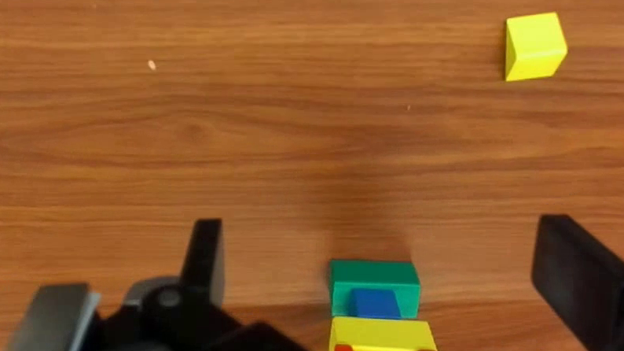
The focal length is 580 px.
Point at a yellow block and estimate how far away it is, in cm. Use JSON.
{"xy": [534, 34], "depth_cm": 34.3}
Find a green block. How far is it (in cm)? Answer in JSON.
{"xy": [356, 274], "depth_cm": 40.5}
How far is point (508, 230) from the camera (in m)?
0.408
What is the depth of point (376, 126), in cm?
38.1
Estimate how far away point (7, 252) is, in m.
0.425
